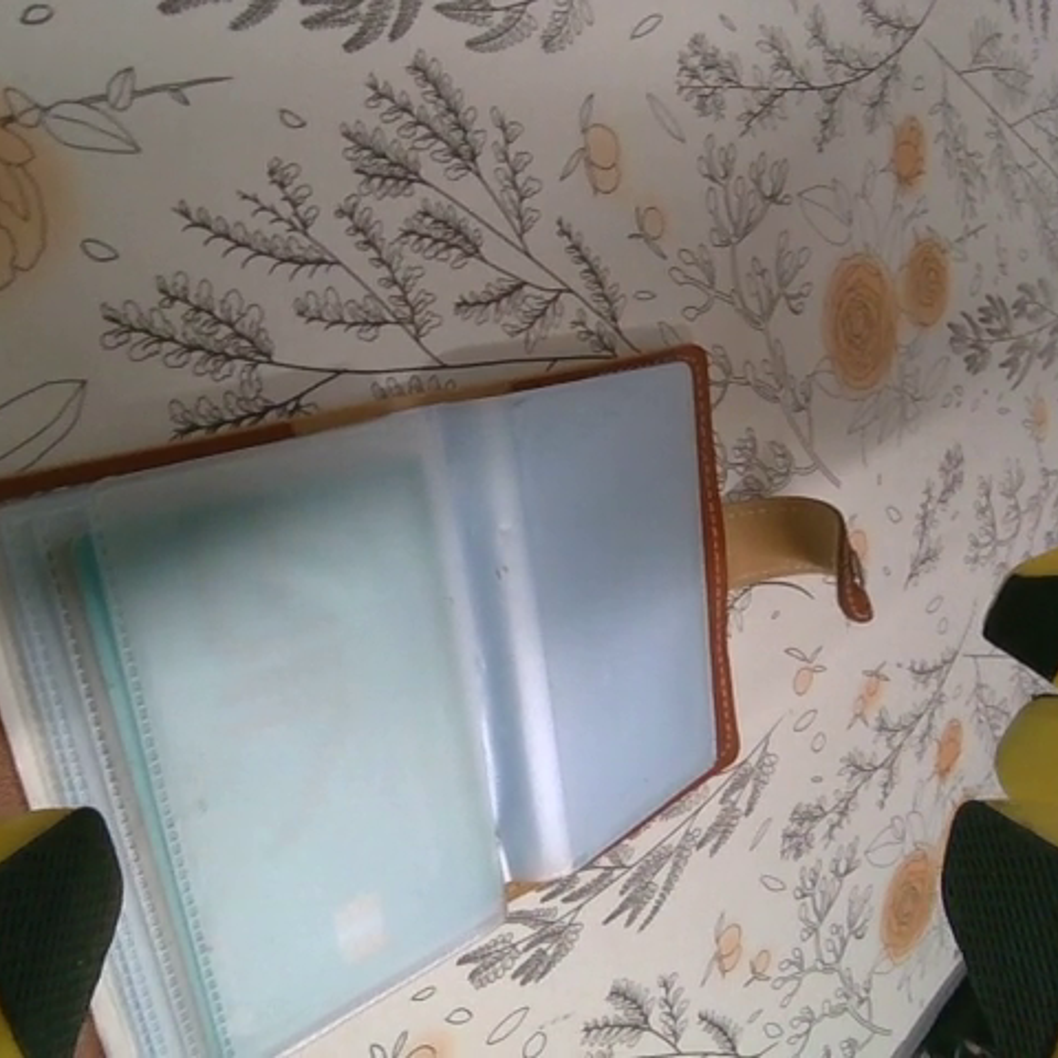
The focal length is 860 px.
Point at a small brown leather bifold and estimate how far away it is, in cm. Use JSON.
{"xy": [419, 622], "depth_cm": 14.6}
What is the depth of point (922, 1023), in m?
0.317
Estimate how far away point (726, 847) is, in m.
0.226
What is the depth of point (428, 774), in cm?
15.0
